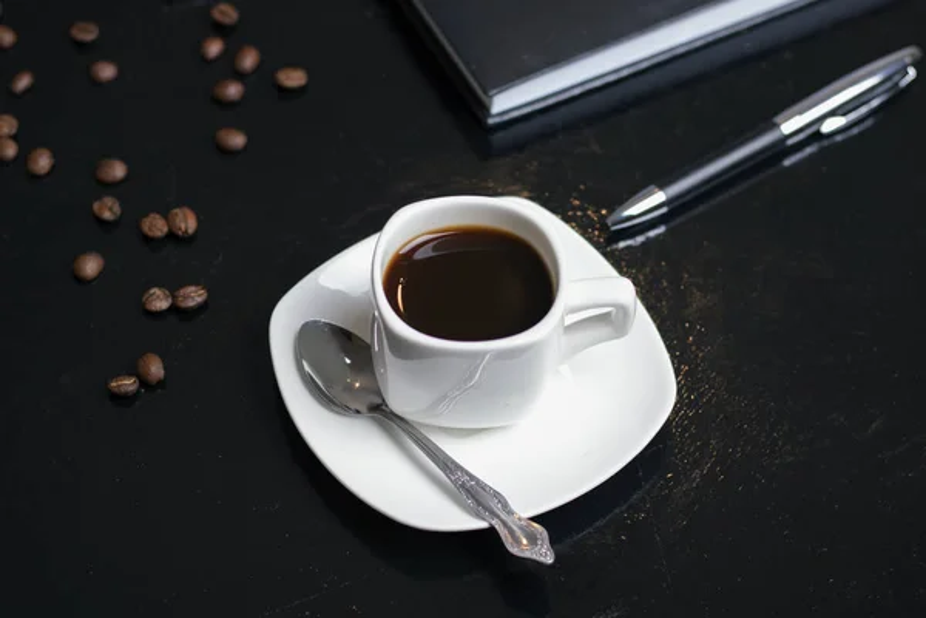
Prompt: Checking: how far is the pen barrel @ <727, 162> from the white coffee cup @ <497, 360>?
a: 0.109 meters b: 0.275 meters c: 0.173 meters d: 0.437 meters
Response: c

Prompt: Which has the larger distance to the camera, the white coffee cup or the silver pen?
a: the silver pen b: the white coffee cup
Response: a

Prompt: Q: distance between the metal teaspoon @ <364, 397> and the silver pen @ <781, 133>?
a: 0.096 meters b: 0.984 meters c: 0.452 meters d: 0.208 meters
Response: d

Prompt: Could you estimate how far the pen barrel is from the camera?
a: 0.651 meters b: 0.396 meters c: 0.241 meters
Response: a

